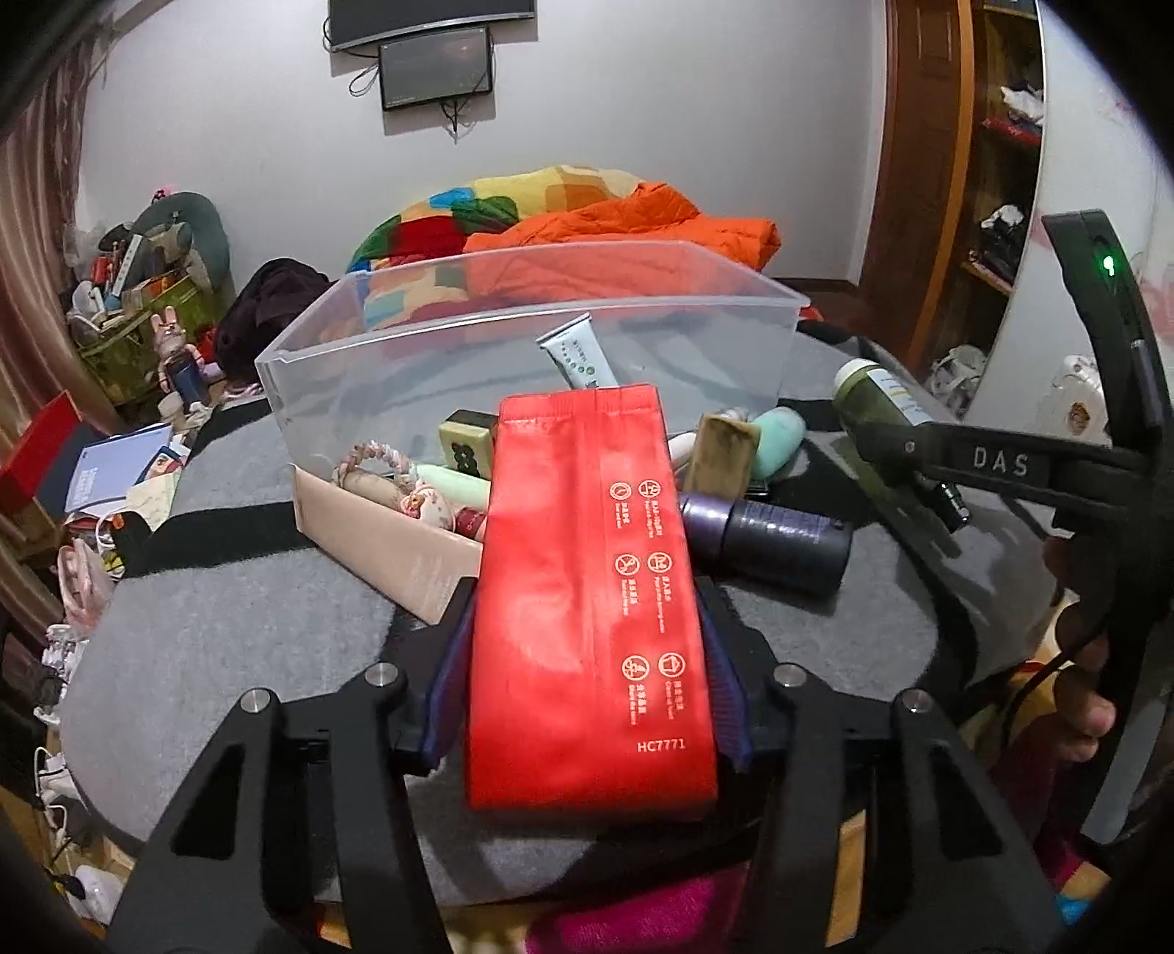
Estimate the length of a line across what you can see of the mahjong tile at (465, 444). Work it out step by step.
Actual size ≈ 2.7 cm
Opposite edges: (463, 473), (468, 410)
Size in the image = √((468 - 463)² + (473 - 410)²) = 63 px
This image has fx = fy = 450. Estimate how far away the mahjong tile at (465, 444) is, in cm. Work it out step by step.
Depth = focal length · actual size / size in the image = 450 · 2.7 / 63 = 19.3 cm
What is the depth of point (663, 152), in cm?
149.2
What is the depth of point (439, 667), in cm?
8.0
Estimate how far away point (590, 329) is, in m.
0.175
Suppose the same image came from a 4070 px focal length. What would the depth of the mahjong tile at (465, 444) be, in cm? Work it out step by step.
Depth = focal length · actual size / size in the image = 4070 · 2.7 / 63 = 174.4 cm
